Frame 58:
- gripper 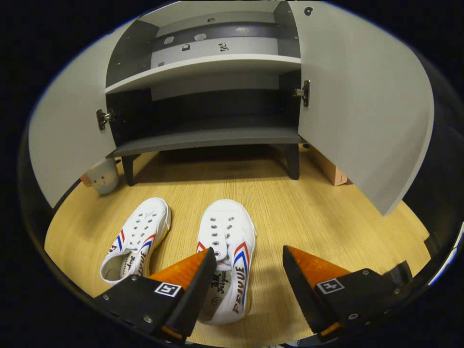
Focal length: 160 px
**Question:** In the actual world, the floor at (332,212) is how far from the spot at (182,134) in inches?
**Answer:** 16.2 inches

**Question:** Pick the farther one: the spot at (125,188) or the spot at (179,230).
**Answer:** the spot at (125,188)

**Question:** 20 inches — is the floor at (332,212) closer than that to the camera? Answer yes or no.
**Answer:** yes

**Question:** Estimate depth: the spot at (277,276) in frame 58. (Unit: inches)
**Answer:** 7.0 inches

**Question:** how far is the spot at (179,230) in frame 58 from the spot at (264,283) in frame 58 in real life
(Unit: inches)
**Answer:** 7.4 inches

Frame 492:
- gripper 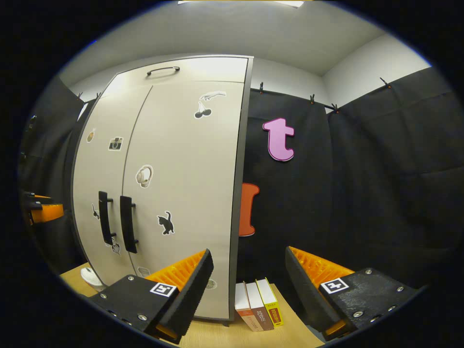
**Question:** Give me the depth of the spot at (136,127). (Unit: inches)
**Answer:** 11.6 inches

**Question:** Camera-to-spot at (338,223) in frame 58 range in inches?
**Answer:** 9.5 inches

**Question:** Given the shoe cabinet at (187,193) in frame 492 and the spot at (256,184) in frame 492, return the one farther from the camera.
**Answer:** the spot at (256,184) in frame 492

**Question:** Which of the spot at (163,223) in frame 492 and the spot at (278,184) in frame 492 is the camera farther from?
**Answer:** the spot at (278,184) in frame 492

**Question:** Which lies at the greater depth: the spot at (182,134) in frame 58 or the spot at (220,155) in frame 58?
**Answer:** the spot at (220,155) in frame 58

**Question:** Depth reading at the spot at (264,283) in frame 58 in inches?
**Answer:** 6.7 inches

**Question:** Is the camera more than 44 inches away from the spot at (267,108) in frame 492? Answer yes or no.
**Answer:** no

